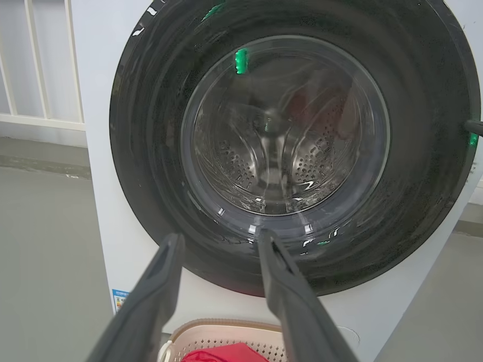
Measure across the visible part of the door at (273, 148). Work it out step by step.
True span ≈ 45.7 cm
Opposite edges: (111, 148), (475, 148)
Apparent span = 475 − 111 = 364 px
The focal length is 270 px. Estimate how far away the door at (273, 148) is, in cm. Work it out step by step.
Distance = focal length × true span ÷ apparent span = 270 × 45.7 ÷ 364 = 33.9 cm
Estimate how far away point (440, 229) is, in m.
0.397
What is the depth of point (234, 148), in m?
0.413
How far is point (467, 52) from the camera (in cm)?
26.4
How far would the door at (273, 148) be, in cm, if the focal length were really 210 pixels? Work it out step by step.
Distance = focal length × true span ÷ apparent span = 210 × 45.7 ÷ 364 = 26.4 cm
